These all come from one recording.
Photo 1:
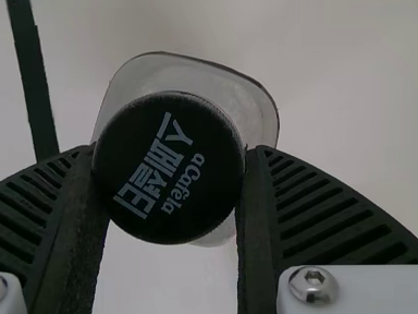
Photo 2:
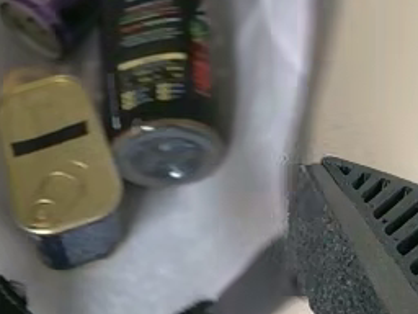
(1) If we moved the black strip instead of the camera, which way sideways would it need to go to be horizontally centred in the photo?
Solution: right
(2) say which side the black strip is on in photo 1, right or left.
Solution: left
